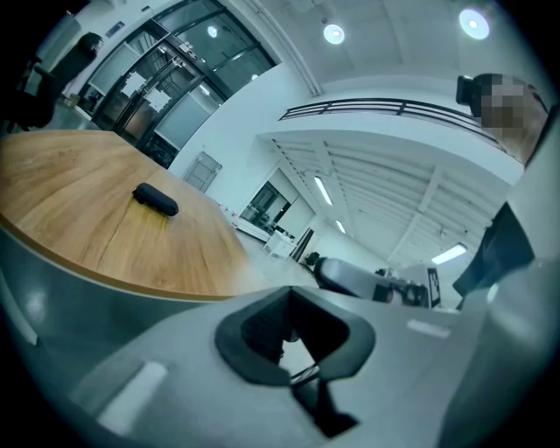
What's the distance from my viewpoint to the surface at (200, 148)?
251 cm

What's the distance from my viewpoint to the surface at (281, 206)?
499 cm

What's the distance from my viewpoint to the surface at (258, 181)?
372 cm

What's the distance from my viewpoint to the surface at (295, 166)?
389 cm

